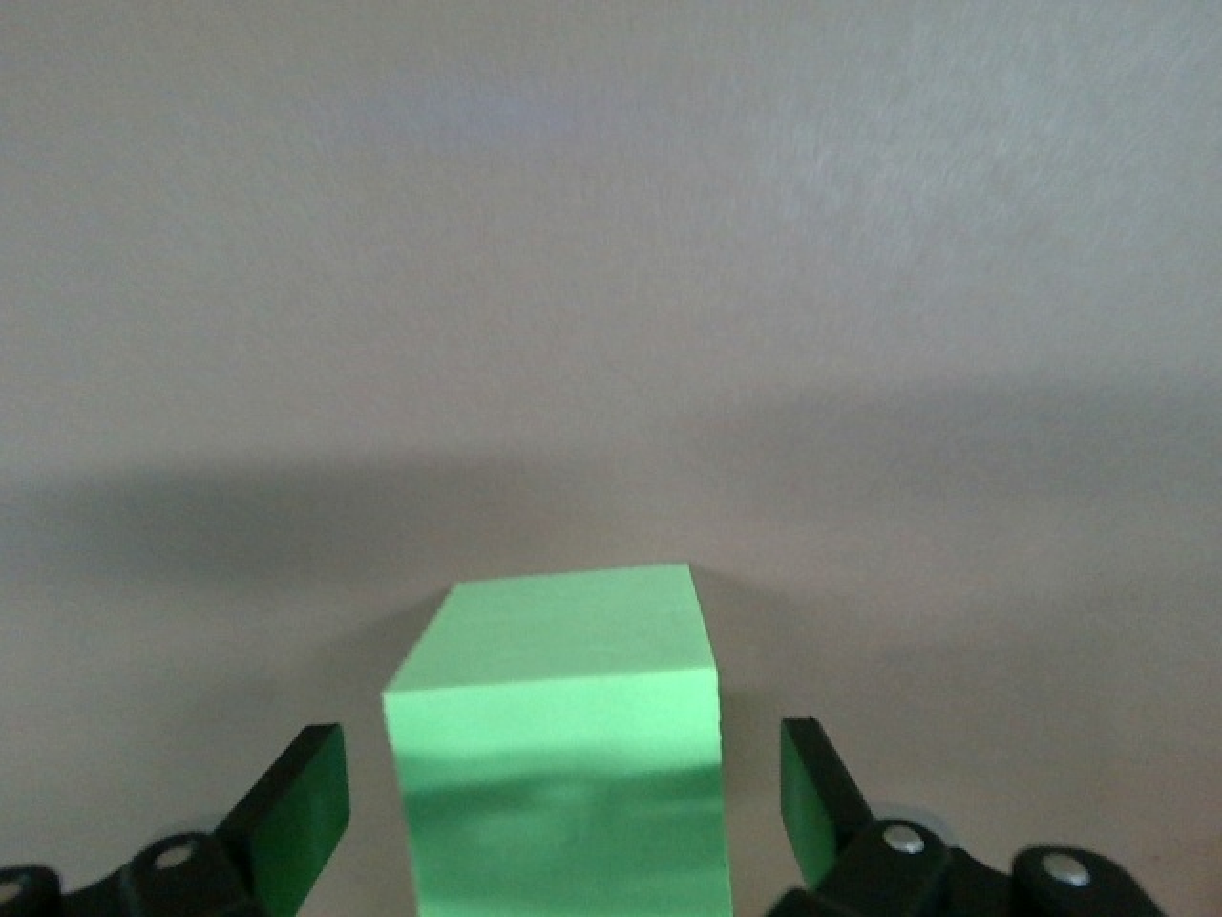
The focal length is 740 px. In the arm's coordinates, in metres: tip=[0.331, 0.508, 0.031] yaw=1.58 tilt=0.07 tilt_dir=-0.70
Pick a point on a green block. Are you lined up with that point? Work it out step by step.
Green block: pixel (554, 721)
Spot straight below the gripper: (567, 730)
Error right in the image ≈ 0.001 m
Error up in the image ≈ 0.021 m
Image right, in the arm's axes = (cos(yaw), sin(yaw)) = (cos(1.58), sin(1.58)) = (-0.009, 1.000)
Image up, in the arm's axes = (-sin(yaw), cos(yaw)) = (-1.000, -0.009)
Move = error right × image right + error up × image up = 0.001 × (-0.009, 1.000) + 0.021 × (-1.000, -0.009) = (-0.021, 0.001) m
New position = tip + move = (0.331, 0.508) + (-0.021, 0.001) = (0.310, 0.509) m
Length of the move = √((-0.021)² + 0.001²) = 0.021 m
Lined up (within 0.02 m)? 0.021 ≥ 0.02, so no
